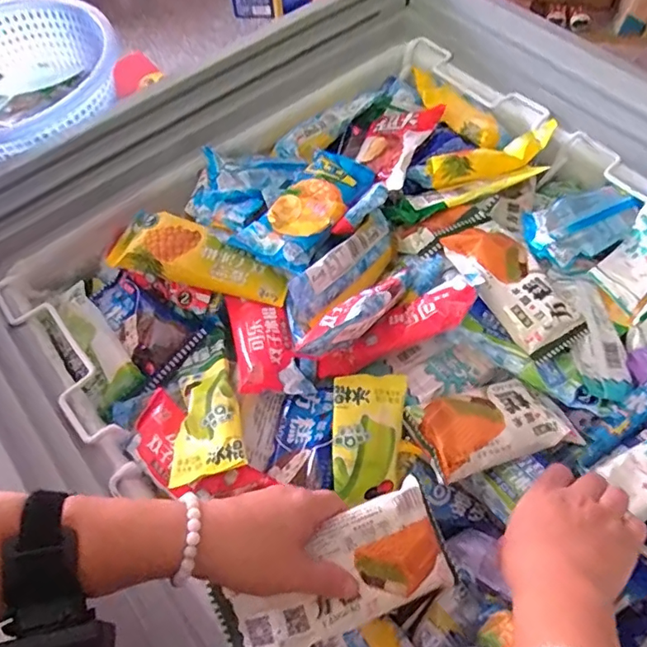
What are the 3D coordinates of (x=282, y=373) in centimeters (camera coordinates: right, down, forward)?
(-4.1, 5.0, 52.5)

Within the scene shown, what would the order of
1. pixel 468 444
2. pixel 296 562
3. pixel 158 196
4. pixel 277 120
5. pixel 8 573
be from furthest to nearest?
pixel 277 120, pixel 158 196, pixel 468 444, pixel 296 562, pixel 8 573

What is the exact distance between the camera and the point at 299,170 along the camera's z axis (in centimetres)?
66.7

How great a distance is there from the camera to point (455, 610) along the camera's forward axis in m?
0.478

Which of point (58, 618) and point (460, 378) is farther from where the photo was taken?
point (460, 378)

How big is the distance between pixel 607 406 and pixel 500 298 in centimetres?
14.3

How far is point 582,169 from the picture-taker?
26.80 inches

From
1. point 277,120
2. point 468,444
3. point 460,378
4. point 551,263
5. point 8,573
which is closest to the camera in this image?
point 8,573

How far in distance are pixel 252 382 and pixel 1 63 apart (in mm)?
658

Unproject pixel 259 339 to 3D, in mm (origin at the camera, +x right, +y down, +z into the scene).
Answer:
(-65, 16, 535)

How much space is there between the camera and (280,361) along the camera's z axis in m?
0.527

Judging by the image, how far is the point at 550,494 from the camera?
40.2 cm

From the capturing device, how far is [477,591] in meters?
0.480

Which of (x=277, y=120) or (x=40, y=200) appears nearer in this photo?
(x=40, y=200)

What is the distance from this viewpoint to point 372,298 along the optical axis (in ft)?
1.662

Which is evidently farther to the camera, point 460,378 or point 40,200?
point 40,200

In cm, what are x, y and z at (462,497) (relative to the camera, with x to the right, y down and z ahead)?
(13.3, 16.6, 50.2)

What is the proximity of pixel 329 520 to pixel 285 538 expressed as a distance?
6.3cm

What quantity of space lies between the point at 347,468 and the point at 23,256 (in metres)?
0.452

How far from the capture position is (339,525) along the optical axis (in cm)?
38.5

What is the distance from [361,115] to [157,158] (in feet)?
0.961

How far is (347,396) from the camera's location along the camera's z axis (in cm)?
49.3

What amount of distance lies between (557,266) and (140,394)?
0.472m
